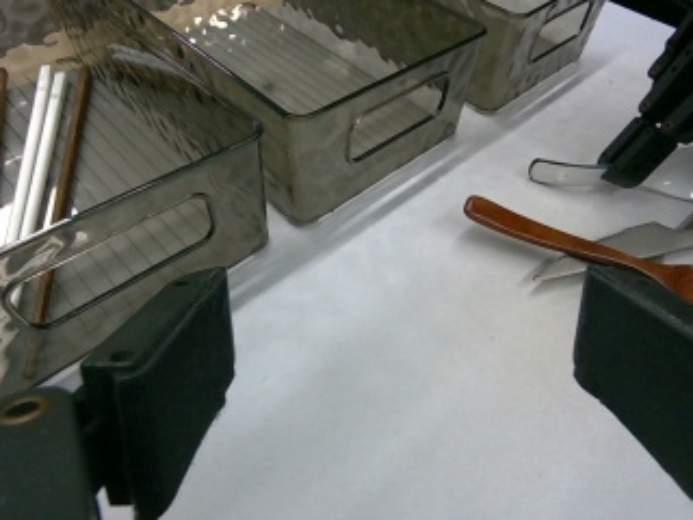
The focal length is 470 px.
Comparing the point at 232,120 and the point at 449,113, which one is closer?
the point at 232,120

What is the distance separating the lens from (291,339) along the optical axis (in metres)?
0.23

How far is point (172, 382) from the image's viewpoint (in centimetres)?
7.2

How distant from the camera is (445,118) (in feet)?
1.02

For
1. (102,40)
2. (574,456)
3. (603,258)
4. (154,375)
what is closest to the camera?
(154,375)

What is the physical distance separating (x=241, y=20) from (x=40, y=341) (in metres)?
0.34

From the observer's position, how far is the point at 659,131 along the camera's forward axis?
0.27 metres

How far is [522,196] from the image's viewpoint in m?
0.30

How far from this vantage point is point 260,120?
236mm

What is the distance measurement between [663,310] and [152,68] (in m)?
0.29

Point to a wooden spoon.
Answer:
(635, 267)

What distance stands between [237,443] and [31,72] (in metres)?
0.32

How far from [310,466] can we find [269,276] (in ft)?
0.33

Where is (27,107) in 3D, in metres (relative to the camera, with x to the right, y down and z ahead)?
(-0.221, -0.106, 0.333)

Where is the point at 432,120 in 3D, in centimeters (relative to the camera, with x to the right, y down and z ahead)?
(5.5, -9.0, 30.0)

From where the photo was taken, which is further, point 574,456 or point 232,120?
point 232,120

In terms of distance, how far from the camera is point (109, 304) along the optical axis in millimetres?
208

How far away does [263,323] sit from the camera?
237 mm
